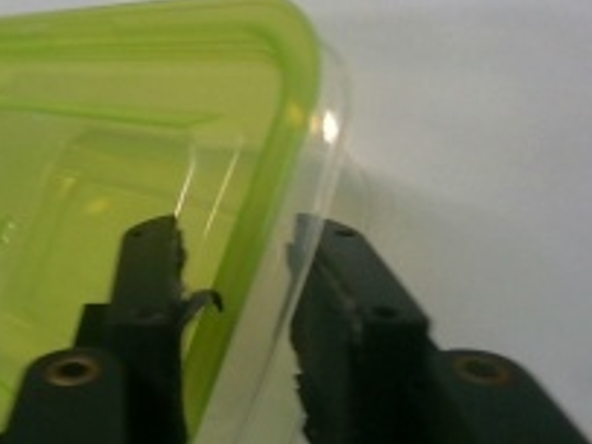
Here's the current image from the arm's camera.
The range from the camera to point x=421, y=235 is 14.0 cm.
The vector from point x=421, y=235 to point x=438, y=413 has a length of 7.3 cm.
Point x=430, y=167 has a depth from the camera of 14.4 cm.
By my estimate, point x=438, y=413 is 6.9 cm from the camera.
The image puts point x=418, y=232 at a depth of 14.0 cm.
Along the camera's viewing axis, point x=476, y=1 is 15.1 cm out.
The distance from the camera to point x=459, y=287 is 13.2 cm.
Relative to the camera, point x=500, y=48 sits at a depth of 14.4 cm.
